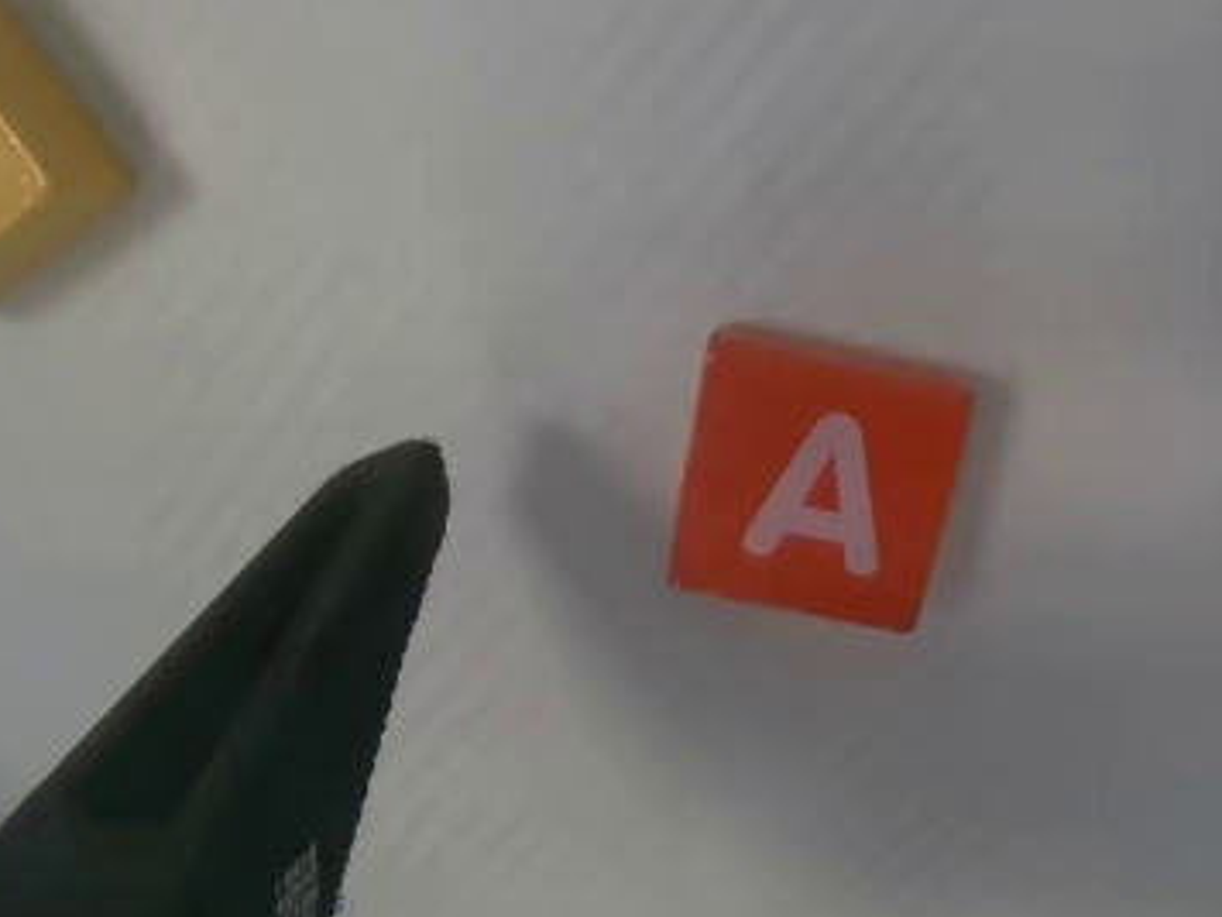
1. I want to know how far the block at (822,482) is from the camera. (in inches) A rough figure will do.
Somewhere near 5 inches.
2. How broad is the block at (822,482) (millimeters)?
Best guess: 29 millimeters.
